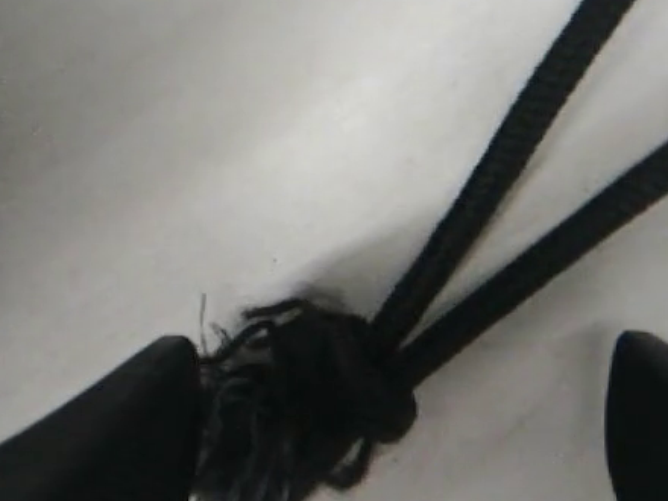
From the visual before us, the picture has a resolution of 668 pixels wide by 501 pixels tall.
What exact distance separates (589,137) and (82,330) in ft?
0.38

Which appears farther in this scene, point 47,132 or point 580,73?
point 47,132

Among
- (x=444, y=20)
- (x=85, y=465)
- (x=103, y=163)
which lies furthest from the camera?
(x=103, y=163)

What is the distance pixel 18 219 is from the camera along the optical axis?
17.0 cm

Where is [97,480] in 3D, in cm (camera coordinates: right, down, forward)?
(-2.6, 2.5, 8.6)

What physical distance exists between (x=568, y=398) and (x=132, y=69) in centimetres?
10.8

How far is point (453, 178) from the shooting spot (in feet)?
0.46

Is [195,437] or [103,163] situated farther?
[103,163]

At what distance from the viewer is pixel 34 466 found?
8.0 centimetres

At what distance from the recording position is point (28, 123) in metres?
0.16

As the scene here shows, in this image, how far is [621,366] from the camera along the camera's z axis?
11.1 centimetres

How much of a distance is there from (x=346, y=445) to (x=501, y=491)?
32mm

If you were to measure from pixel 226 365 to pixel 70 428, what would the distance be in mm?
63

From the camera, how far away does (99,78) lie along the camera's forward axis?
0.516 ft

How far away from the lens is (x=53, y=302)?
172mm

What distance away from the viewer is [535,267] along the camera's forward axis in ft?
0.45

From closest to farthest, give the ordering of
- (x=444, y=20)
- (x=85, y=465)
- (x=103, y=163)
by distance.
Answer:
(x=85, y=465), (x=444, y=20), (x=103, y=163)

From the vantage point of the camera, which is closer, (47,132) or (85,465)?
(85,465)

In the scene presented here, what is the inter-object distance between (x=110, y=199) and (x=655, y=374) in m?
0.11

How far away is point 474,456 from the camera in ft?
0.49

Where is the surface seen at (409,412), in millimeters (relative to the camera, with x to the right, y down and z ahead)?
(15, 32, 149)

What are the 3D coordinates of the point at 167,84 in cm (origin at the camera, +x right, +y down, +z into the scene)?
(-3.4, -3.4, 15.3)
